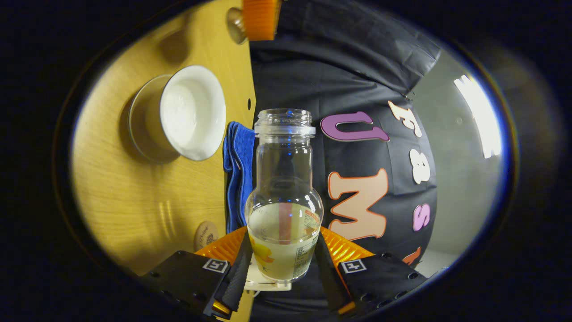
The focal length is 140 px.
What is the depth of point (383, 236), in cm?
48.5
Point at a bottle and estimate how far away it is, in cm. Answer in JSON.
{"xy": [283, 208], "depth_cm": 9.1}
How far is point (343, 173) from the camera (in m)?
0.57
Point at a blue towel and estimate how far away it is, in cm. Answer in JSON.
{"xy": [239, 140], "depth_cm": 38.5}
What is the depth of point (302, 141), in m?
0.09
